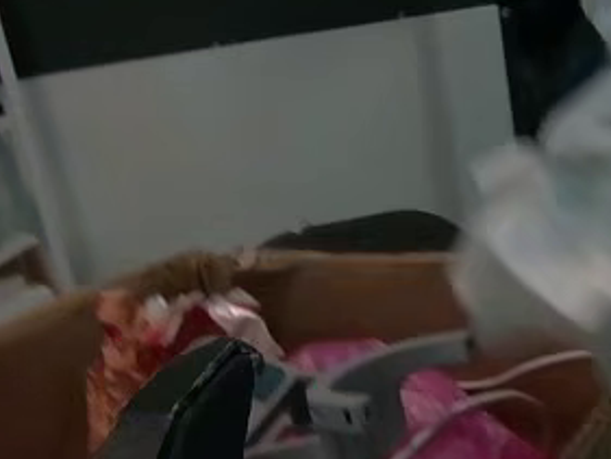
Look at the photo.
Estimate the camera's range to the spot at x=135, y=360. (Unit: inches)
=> about 16 inches
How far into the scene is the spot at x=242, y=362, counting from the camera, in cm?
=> about 10 centimetres
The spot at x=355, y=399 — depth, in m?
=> about 0.28 metres
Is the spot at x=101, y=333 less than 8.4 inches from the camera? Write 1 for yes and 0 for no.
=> 0
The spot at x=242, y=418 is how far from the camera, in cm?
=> about 10 centimetres
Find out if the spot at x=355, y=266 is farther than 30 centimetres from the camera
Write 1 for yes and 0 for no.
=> 1
